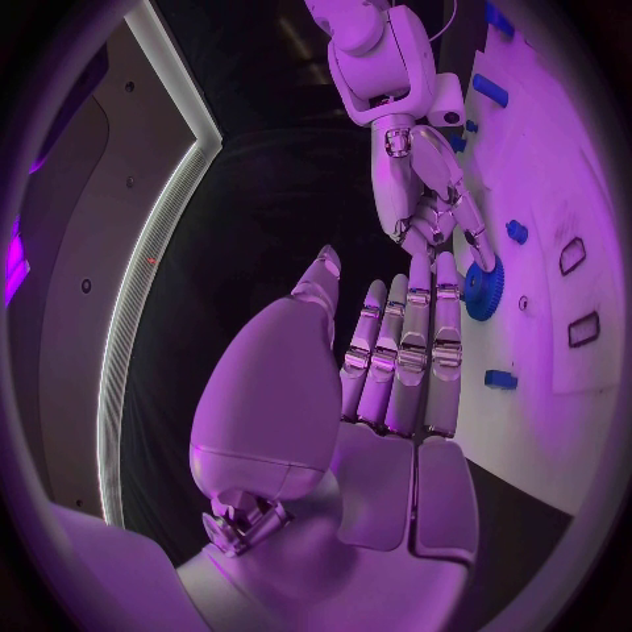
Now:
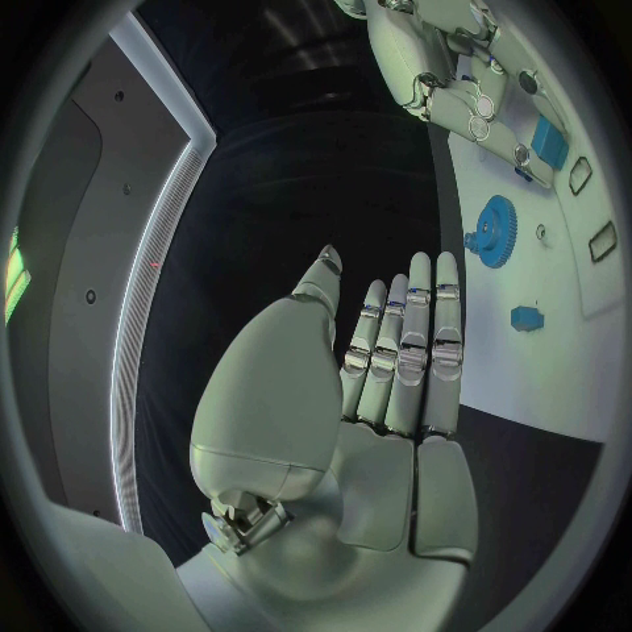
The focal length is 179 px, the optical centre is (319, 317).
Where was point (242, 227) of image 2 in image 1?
[242, 234]
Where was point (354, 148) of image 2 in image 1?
[357, 167]
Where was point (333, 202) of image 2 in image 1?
[333, 220]
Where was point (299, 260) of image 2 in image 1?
[296, 274]
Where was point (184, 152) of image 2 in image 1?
[190, 151]
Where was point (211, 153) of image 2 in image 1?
[215, 156]
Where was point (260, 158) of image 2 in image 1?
[263, 167]
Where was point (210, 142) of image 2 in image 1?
[215, 145]
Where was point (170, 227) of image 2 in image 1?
[170, 224]
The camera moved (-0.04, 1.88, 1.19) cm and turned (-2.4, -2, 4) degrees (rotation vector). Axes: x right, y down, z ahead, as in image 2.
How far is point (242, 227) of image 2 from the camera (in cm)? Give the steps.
Match in image 1: (242, 234)
Lens distortion: too large to triangulate
Estimated depth ~ 73.2 cm
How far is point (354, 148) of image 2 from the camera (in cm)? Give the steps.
Match in image 1: (357, 167)
Lens distortion: too large to triangulate
Estimated depth ~ 65.6 cm
